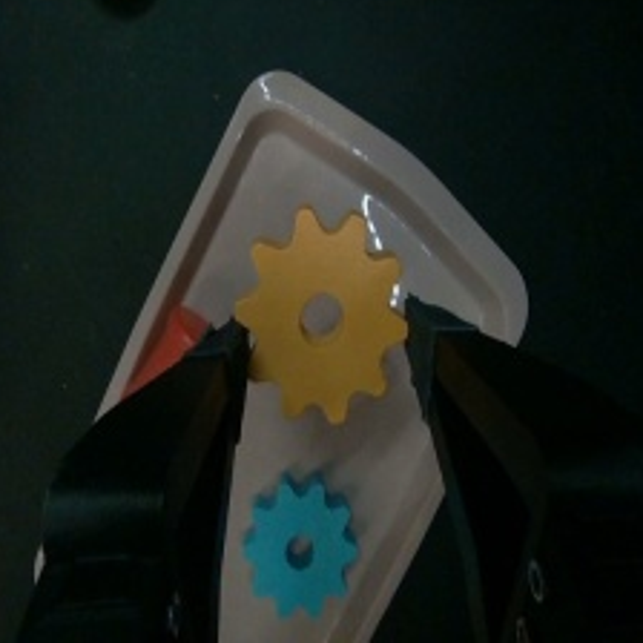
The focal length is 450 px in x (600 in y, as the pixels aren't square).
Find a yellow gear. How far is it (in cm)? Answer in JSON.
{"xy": [322, 368], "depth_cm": 13.3}
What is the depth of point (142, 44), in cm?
19.7
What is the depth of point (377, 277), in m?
0.13
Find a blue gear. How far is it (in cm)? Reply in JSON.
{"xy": [299, 552], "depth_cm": 20.7}
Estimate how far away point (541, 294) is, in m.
0.20
